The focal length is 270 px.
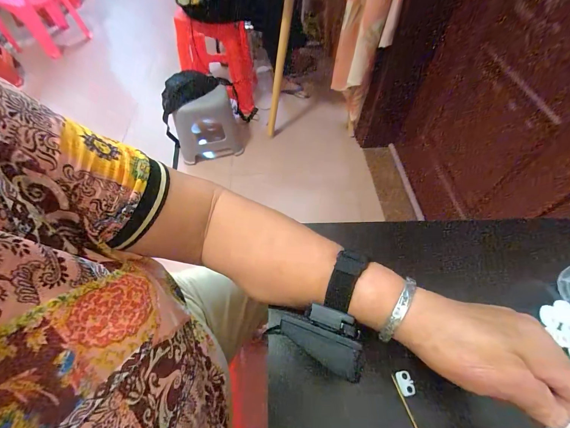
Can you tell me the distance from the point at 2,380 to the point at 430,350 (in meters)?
0.249

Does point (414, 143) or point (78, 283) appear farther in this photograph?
point (414, 143)

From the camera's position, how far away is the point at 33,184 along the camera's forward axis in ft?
0.544

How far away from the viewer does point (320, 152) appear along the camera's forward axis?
1709mm

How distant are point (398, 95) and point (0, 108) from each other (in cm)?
133.7

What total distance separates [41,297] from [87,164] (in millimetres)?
90

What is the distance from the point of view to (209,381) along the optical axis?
12.54 inches

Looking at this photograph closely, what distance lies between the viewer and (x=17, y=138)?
159 millimetres

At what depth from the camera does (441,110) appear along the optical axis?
122.9cm

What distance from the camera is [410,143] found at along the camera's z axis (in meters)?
1.401

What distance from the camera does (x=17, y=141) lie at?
0.521 feet

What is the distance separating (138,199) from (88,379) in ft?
0.407

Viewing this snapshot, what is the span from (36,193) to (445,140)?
1542 millimetres

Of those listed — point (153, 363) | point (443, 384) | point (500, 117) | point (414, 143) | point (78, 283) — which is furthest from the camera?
point (414, 143)

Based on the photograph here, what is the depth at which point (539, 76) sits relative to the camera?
1.025 m

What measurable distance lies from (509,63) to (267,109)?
1.175 metres

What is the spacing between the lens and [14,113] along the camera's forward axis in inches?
6.29

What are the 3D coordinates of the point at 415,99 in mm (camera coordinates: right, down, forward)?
(587, -514, 1218)

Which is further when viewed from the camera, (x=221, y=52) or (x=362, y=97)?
(x=221, y=52)

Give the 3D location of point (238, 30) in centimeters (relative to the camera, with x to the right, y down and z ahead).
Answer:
(-24.7, -97.2, 143.5)

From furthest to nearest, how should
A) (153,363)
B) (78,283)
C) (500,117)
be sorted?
(500,117) > (153,363) > (78,283)

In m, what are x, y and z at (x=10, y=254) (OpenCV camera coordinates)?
(-0.146, 0.022, 0.143)

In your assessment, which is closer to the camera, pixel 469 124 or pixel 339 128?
pixel 469 124
